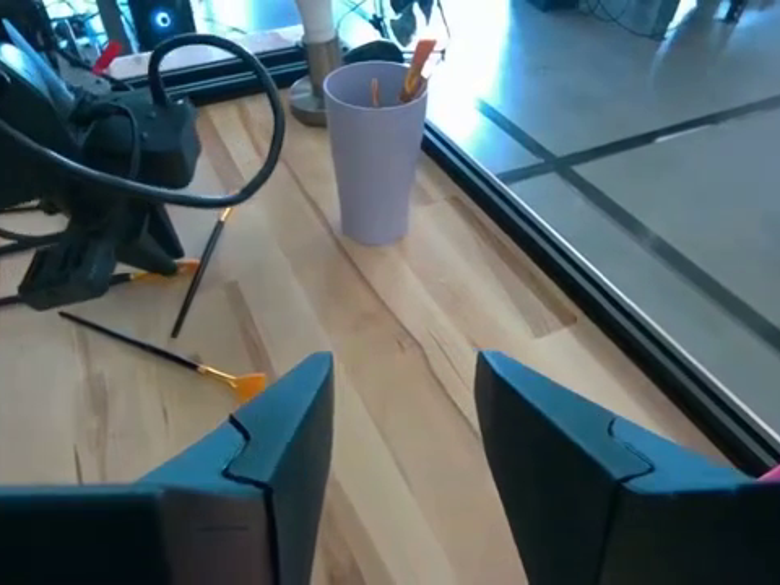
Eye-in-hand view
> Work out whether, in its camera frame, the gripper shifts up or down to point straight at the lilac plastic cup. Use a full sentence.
Per the wrist feed, pointing the jaws at the lilac plastic cup needs a move up.
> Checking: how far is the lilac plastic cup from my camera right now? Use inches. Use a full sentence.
From the lens, the lilac plastic cup is about 14.5 inches away.
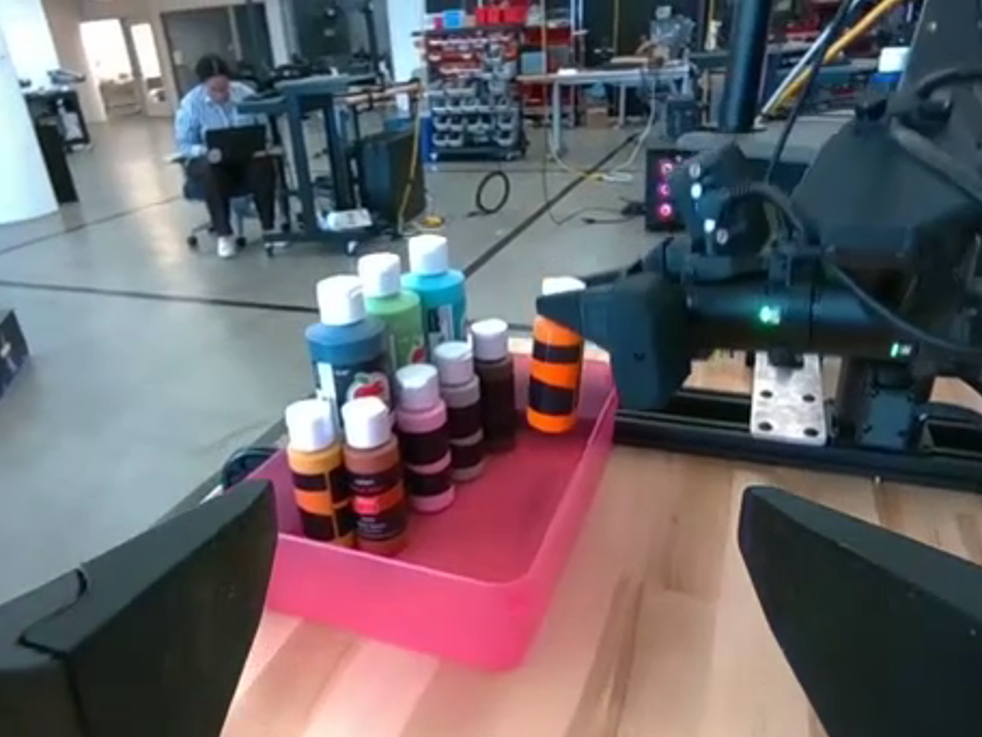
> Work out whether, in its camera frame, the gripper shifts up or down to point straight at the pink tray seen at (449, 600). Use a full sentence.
Per the wrist feed, pointing the jaws at the pink tray needs a move down.
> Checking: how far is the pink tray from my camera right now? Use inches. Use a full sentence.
From the lens, the pink tray is about 13.2 inches away.
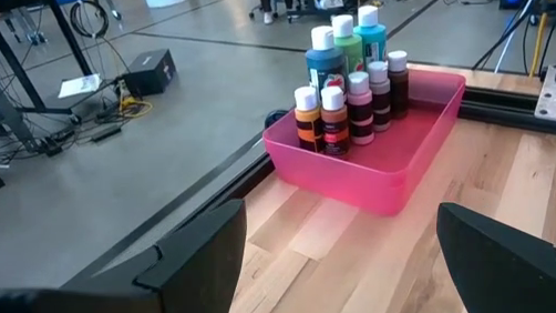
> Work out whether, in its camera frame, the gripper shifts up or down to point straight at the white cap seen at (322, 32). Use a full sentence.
Per the wrist feed, pointing the jaws at the white cap seen at (322, 32) needs a move up.
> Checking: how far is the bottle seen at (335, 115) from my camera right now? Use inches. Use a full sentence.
From the lens, the bottle seen at (335, 115) is about 17.7 inches away.
